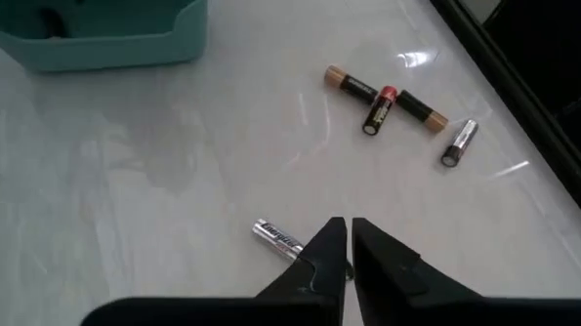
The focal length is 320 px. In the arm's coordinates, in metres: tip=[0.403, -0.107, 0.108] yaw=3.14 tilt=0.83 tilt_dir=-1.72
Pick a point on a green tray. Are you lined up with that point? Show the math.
Green tray: pixel (53, 49)
Spot straight below the gripper: (304, 280)
Gap right in the picture ≈ -0.177 m
Gap up in the picture ≈ 0.138 m
Picture right, in the arm's axes = (cos(yaw), sin(yaw)) = (cos(3.14), sin(3.14)) = (-1.000, 0.002)
Picture up, in the arm's axes = (-sin(yaw), cos(yaw)) = (-0.002, -1.000)
Move = gap right · picture right + gap up · picture up = -0.177 · (-1.000, 0.002) + 0.138 · (-0.002, -1.000) = (0.177, -0.138) m
Goal = tip + move = (0.403, -0.107) + (0.177, -0.138) = (0.580, -0.245) m
Distance to move = √(0.177² + (-0.138)²) = 0.224 m
Lined up (within 0.02 m)? 0.224 ≥ 0.02, so no
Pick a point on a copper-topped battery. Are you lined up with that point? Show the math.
Copper-topped battery: pixel (339, 79)
Spot straight below the gripper: (304, 280)
Gap right in the picture ≈ 0.026 m
Gap up in the picture ≈ 0.165 m
Picture right, in the arm's axes = (cos(yaw), sin(yaw)) = (cos(3.14), sin(3.14)) = (-1.000, 0.002)
Picture up, in the arm's axes = (-sin(yaw), cos(yaw)) = (-0.002, -1.000)
Move = gap right · picture right + gap up · picture up = 0.026 · (-1.000, 0.002) + 0.165 · (-0.002, -1.000) = (-0.026, -0.165) m
Goal = tip + move = (0.403, -0.107) + (-0.026, -0.165) = (0.377, -0.272) m
Distance to move = √((-0.026)² + (-0.165)²) = 0.167 m
Lined up (within 0.02 m)? 0.167 ≥ 0.02, so no
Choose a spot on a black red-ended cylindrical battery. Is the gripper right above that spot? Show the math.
Black red-ended cylindrical battery: pixel (387, 97)
Spot straight below the gripper: (304, 280)
Gap right in the picture ≈ 0.067 m
Gap up in the picture ≈ 0.150 m
Picture right, in the arm's axes = (cos(yaw), sin(yaw)) = (cos(3.14), sin(3.14)) = (-1.000, 0.002)
Picture up, in the arm's axes = (-sin(yaw), cos(yaw)) = (-0.002, -1.000)
Move = gap right · picture right + gap up · picture up = 0.067 · (-1.000, 0.002) + 0.150 · (-0.002, -1.000) = (-0.067, -0.150) m
Goal = tip + move = (0.403, -0.107) + (-0.067, -0.150) = (0.336, -0.257) m
Distance to move = √((-0.067)² + (-0.150)²) = 0.164 m
Lined up (within 0.02 m)? 0.164 ≥ 0.02, so no
